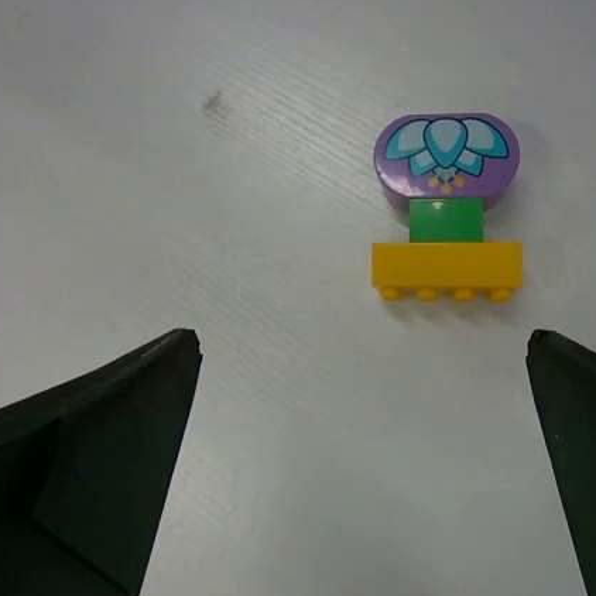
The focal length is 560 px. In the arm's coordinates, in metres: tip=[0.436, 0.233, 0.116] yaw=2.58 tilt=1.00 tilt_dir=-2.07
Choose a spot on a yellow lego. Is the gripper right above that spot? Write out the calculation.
Yellow lego: pixel (422, 269)
Going straight down, the gripper lands at: (386, 342)
Error right in the picture ≈ 0.018 m
Error up in the picture ≈ 0.030 m
Picture right, in the arm's axes = (cos(yaw), sin(yaw)) = (cos(2.58), sin(2.58)) = (-0.846, 0.533)
Picture up, in the arm's axes = (-sin(yaw), cos(yaw)) = (-0.533, -0.846)
Move = error right · picture right + error up · picture up = 0.018 · (-0.846, 0.533) + 0.030 · (-0.533, -0.846) = (-0.031, -0.016) m
Goal = tip + move = (0.436, 0.233) + (-0.031, -0.016) = (0.405, 0.217) m
Distance to move = √((-0.031)² + (-0.016)²) = 0.035 m
Lined up (within 0.02 m)? 0.035 ≥ 0.02, so no
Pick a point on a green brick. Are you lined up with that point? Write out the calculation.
Green brick: pixel (435, 219)
Going straight down, the gripper lands at: (386, 342)
Error right in the picture ≈ 0.023 m
Error up in the picture ≈ 0.051 m
Picture right, in the arm's axes = (cos(yaw), sin(yaw)) = (cos(2.58), sin(2.58)) = (-0.846, 0.533)
Picture up, in the arm's axes = (-sin(yaw), cos(yaw)) = (-0.533, -0.846)
Move = error right · picture right + error up · picture up = 0.023 · (-0.846, 0.533) + 0.051 · (-0.533, -0.846) = (-0.047, -0.031) m
Goal = tip + move = (0.436, 0.233) + (-0.047, -0.031) = (0.389, 0.202) m
Distance to move = √((-0.047)² + (-0.031)²) = 0.056 m
Lined up (within 0.02 m)? 0.056 ≥ 0.02, so no
